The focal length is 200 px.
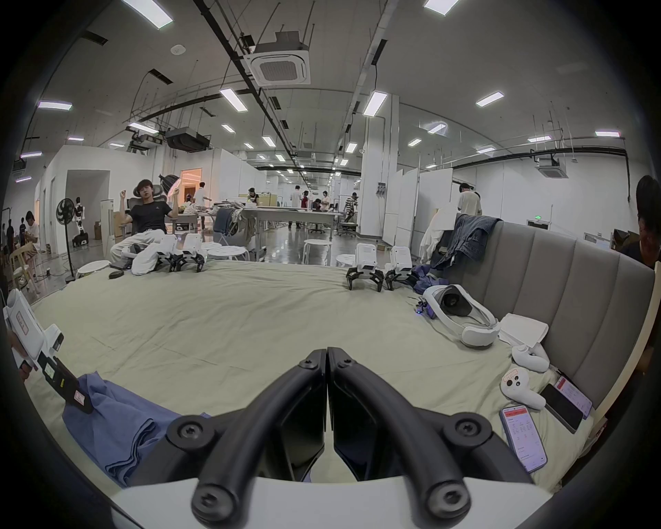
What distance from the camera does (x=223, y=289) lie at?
656mm

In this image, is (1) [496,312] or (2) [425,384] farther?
(1) [496,312]

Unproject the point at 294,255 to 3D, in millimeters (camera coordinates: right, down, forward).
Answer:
(-677, -177, 3576)

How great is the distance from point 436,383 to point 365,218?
5.960 m

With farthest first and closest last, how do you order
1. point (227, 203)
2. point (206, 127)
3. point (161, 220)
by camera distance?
point (206, 127) > point (227, 203) > point (161, 220)

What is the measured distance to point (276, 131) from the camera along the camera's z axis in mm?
5714

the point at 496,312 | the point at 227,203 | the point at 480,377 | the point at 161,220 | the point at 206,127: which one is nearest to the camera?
the point at 480,377

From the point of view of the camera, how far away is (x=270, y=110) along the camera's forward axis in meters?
5.134

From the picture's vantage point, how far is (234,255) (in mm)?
1287

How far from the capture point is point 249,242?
2587 mm

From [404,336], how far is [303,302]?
338mm

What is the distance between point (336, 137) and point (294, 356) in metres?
8.068

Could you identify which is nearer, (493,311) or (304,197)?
(493,311)

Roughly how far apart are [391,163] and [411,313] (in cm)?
611.4

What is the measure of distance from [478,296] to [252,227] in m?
2.554

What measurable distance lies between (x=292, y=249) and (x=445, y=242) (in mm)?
3489

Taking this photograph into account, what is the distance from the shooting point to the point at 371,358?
396 mm

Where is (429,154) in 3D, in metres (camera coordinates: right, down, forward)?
(3.980, -4.482, 6.485)

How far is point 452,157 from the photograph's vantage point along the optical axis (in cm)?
635.8

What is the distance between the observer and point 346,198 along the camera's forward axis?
680.8 cm

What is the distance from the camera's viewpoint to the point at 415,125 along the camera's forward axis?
555.8 centimetres

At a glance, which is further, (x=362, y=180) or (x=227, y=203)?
(x=362, y=180)

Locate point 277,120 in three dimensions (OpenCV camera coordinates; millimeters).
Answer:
(-2018, -5423, 5867)
